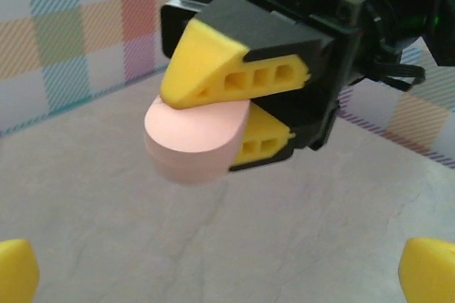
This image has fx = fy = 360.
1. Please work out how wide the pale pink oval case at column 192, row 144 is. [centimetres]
4.0 centimetres
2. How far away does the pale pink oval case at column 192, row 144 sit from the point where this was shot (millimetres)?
141 millimetres
